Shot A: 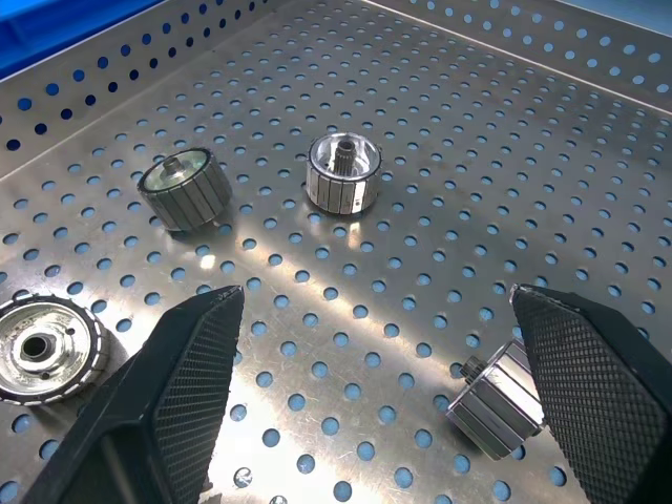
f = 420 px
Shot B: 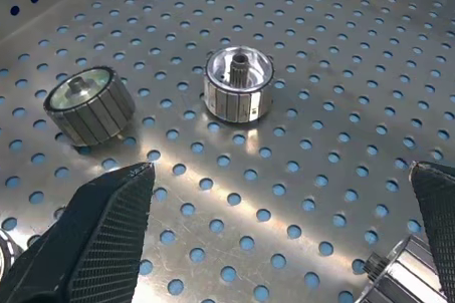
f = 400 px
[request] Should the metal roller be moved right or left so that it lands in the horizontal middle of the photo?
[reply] right
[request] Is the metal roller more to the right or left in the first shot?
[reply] left
